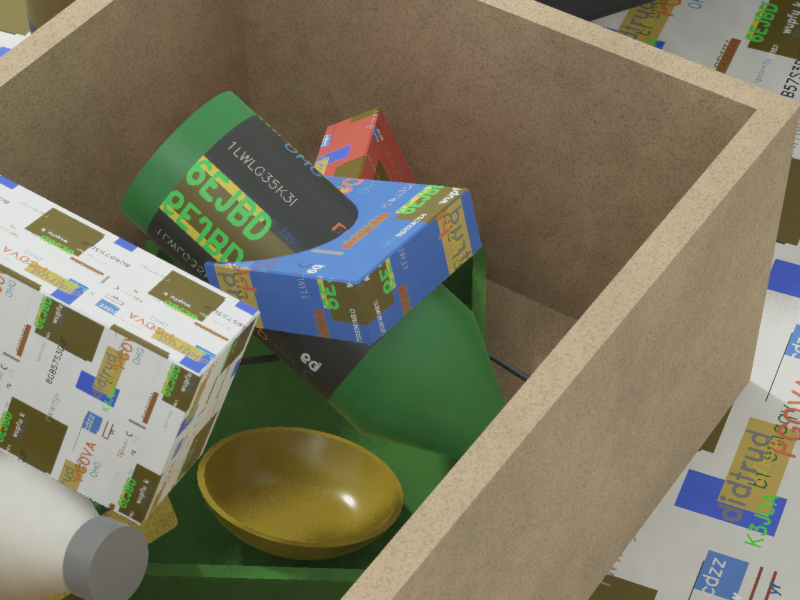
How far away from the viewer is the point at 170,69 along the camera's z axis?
36.46 inches

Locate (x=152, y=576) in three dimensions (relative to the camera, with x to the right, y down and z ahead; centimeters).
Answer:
(-10.2, 11.4, 80.3)

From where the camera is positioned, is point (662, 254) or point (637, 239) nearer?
point (662, 254)

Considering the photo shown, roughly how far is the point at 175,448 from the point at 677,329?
220 millimetres

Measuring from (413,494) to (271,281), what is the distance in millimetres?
159

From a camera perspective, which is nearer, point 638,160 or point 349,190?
point 349,190

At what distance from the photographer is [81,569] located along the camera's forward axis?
0.68 meters

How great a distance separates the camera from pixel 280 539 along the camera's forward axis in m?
0.80

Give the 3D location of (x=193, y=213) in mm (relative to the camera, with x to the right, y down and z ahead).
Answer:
(-82, -34, 772)

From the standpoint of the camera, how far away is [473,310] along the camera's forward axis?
913 millimetres

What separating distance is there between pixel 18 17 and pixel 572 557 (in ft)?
1.73

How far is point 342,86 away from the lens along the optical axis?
952 mm

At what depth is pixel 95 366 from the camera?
680 millimetres

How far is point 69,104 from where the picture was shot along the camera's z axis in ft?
2.85

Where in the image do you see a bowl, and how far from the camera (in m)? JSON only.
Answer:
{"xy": [299, 492], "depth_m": 0.870}

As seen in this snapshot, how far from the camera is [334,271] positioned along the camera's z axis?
0.74 meters

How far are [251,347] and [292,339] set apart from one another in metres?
0.17

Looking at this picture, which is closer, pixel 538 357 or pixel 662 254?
pixel 662 254
